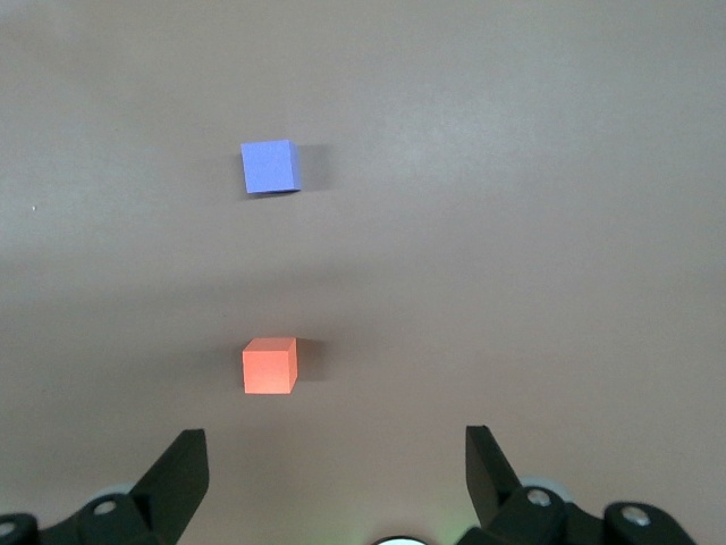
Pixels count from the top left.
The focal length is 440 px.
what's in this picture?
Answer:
two small blocks, one blue and one orange, sit on a plain grey surface with black gripper fingers at the bottom edge.
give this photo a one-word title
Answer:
blocks
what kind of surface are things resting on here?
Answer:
a plain, smooth grey surface
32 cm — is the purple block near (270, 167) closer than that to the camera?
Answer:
no
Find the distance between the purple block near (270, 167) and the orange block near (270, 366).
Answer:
25.7 cm
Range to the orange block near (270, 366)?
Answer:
58.4 cm
